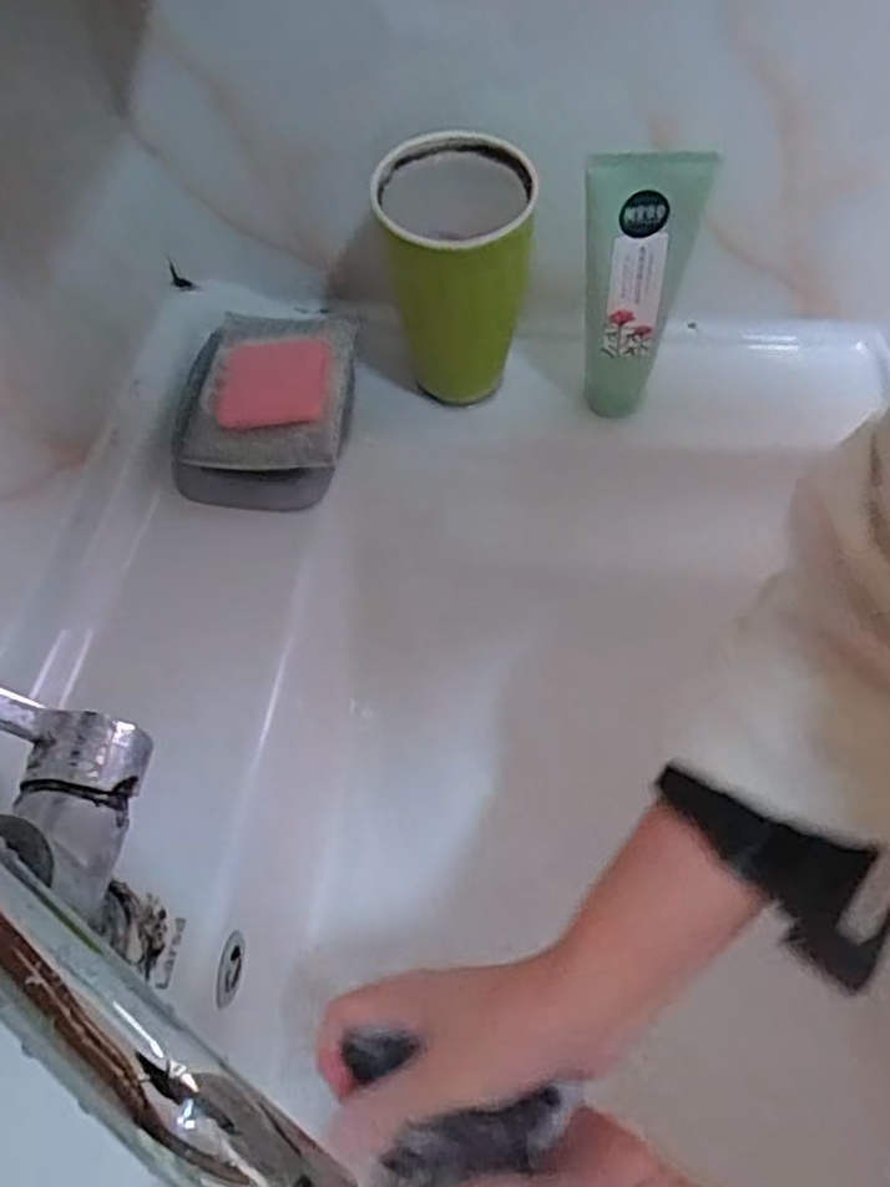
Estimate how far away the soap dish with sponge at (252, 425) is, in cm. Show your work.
Edges: (263, 316), (263, 512)
Actual size ~ 11.3 cm
Apparent size = 512 - 316 = 196 px
Focal length ~ 830 px
Depth = focal length * actual size / apparent size = 830 * 11.3 / 196 = 47.9 cm
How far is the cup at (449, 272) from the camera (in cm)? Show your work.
Edges: (465, 131), (435, 401)
Actual size ~ 14.8 cm
Apparent size = sqrt((465 - 435)**2 + (401 - 131)**2) = 272 px
Depth = focal length * actual size / apparent size = 830 * 14.8 / 272 = 45.2 cm
